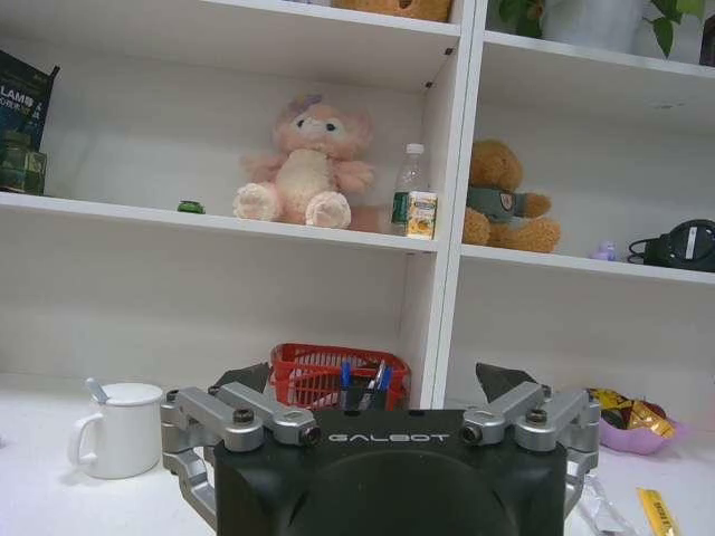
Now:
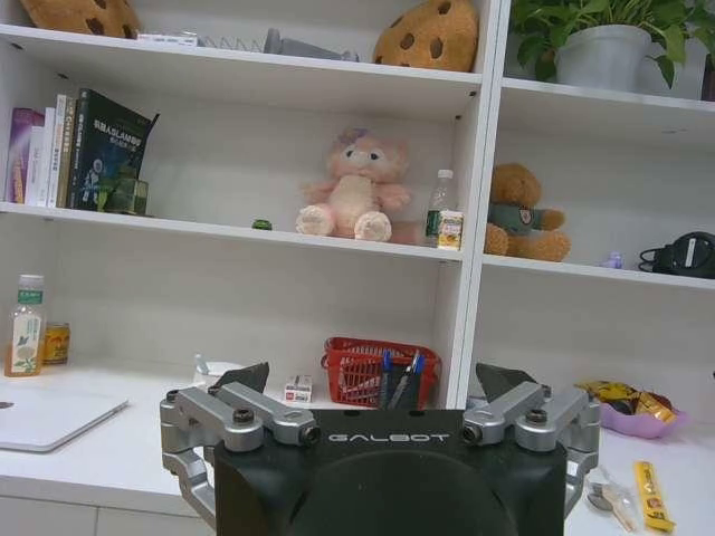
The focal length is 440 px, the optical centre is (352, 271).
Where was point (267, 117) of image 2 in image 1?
[202, 80]
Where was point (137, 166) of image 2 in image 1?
[34, 134]
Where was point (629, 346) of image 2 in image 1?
[616, 348]
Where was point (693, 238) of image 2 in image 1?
[693, 226]
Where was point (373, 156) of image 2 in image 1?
[330, 127]
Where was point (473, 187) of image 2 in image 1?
[449, 162]
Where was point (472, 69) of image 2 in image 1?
[448, 20]
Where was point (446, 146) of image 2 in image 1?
[415, 120]
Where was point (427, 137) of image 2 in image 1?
[393, 109]
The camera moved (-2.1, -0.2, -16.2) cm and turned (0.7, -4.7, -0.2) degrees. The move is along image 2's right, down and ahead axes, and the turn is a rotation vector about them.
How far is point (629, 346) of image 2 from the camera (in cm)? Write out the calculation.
Match in image 1: (616, 348)
Lens distortion: small
Corrected for the turn = (616, 348) rotated by (-0.7, 4.7, 0.2) degrees = (668, 359)
Shift in x = 668 - 629 = 39 px
Pixels from centre = 668 - 352 = 316 px
Depth = (focal length * move right - pixels from centre * move ahead) / shift = (440 * (-2.1) - 316 * (-16.2)) / 39 = (-924 - (-5119.2)) / 39 = 4195.2 / 39 = 107.6 cm
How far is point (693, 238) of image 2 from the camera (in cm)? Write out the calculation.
Match in image 1: (693, 226)
Lens distortion: small
Corrected for the turn = (693, 226) rotated by (-0.7, 4.7, 0.2) degrees = (755, 230)
Shift in x = 755 - 693 = 62 px
Pixels from centre = 755 - 352 = 403 px
Depth = (focal length * move right - pixels from centre * move ahead) / shift = (440 * (-2.1) - 403 * (-16.2)) / 62 = (-924 - (-6528.6)) / 62 = 5604.6 / 62 = 90.4 cm
